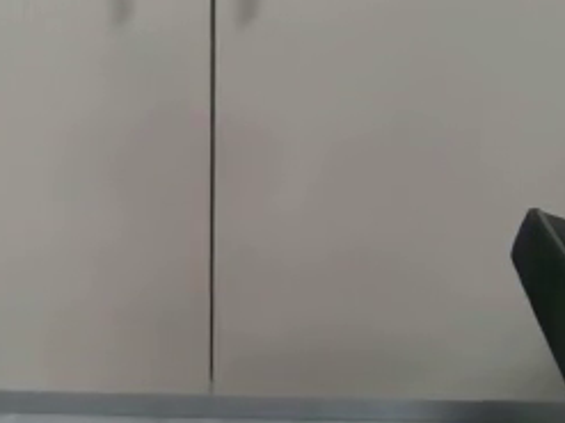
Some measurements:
> Depth to the surface at (99, 152), please.
(a) 534 millimeters
(b) 1124 millimeters
(c) 254 millimeters
a
> camera to the surface at (415, 53) distance pls
(a) 1091 millimeters
(b) 502 millimeters
b
> Which is further off, the surface at (129, 110) or the surface at (51, 282)?
(a) the surface at (51, 282)
(b) the surface at (129, 110)
a
> What's the range from the camera to the surface at (330, 227)?
(a) 591 millimeters
(b) 884 millimeters
(c) 1322 millimeters
(d) 1978 millimeters
a
> please estimate depth for the surface at (243, 172)
(a) 1172 millimeters
(b) 2481 millimeters
(c) 553 millimeters
c
> Is the separation between the surface at (458, 168) and the camera under 270 millimeters?
(a) Yes
(b) No
b
